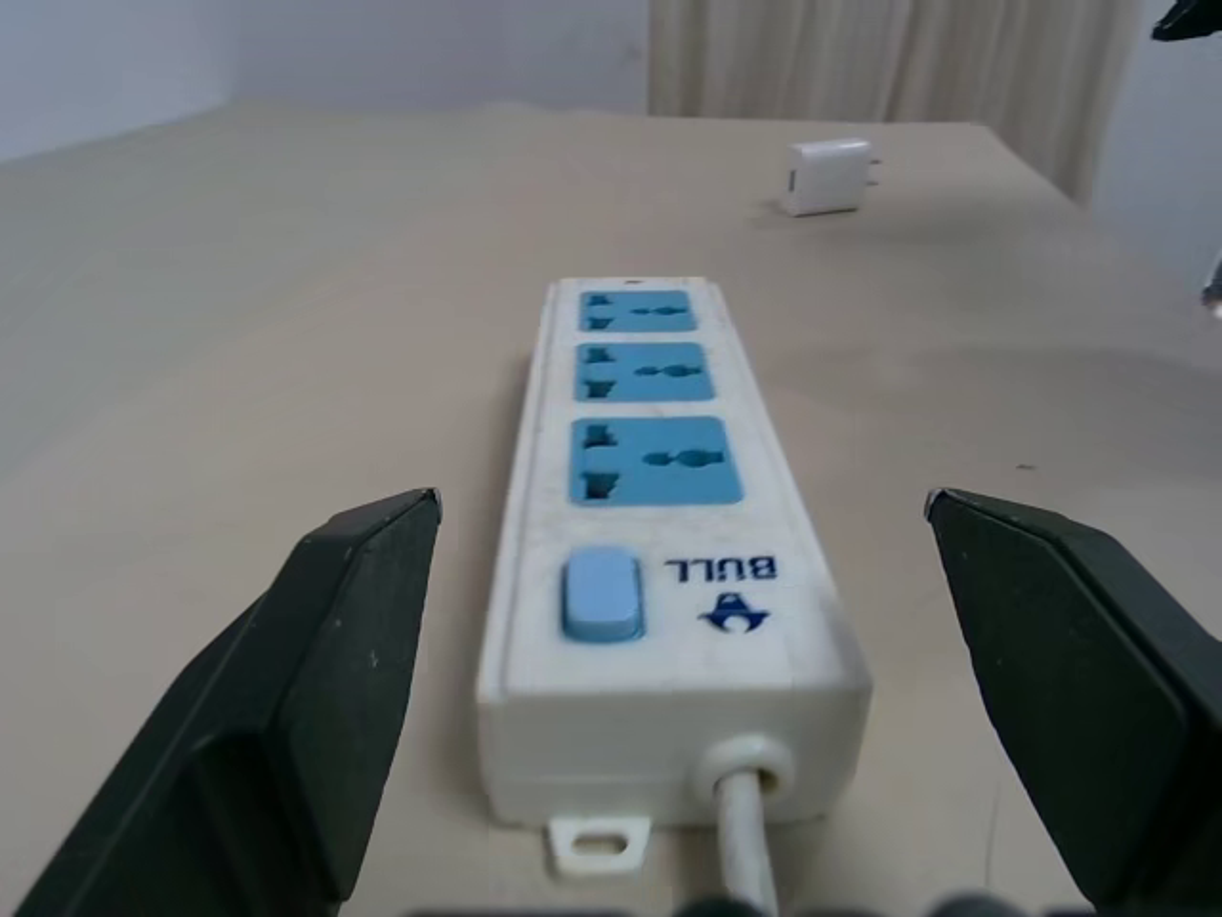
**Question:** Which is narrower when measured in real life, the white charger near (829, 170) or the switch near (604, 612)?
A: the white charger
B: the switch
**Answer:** B: the switch

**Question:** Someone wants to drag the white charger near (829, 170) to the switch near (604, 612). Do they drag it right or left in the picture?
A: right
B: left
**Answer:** B: left

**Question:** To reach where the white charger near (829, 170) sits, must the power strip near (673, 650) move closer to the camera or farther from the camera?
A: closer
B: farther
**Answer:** B: farther

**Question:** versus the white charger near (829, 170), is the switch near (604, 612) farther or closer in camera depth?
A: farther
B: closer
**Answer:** B: closer

